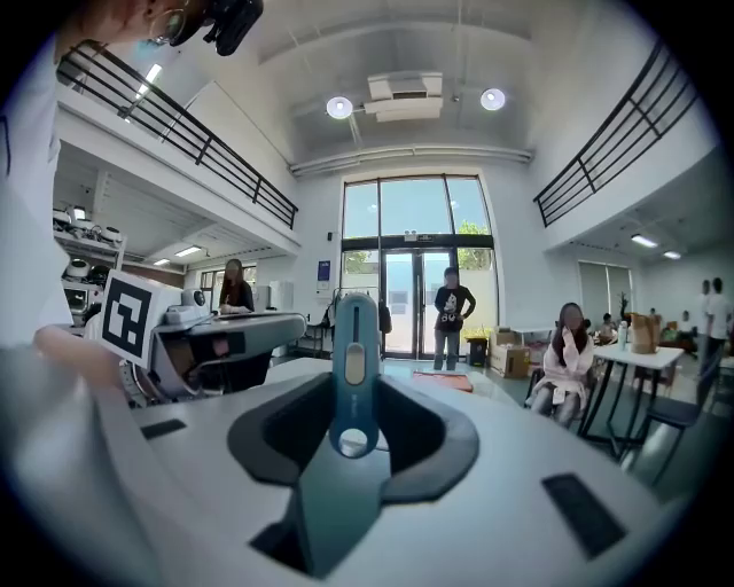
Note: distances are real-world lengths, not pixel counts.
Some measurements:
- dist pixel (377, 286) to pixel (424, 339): 1.54 m
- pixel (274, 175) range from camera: 3.27 m
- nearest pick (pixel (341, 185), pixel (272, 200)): pixel (272, 200)
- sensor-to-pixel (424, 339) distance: 3.49 m
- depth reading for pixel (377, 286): 3.74 m
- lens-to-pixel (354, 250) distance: 3.93 m
